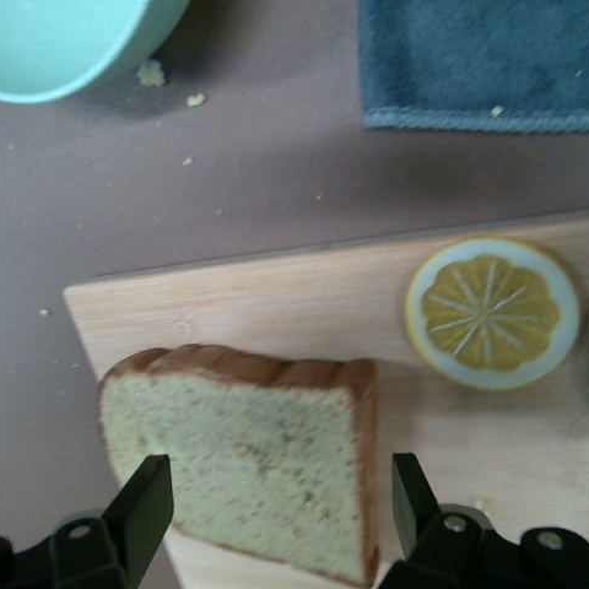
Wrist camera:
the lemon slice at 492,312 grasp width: 5.9 centimetres
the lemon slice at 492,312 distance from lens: 16.9 centimetres
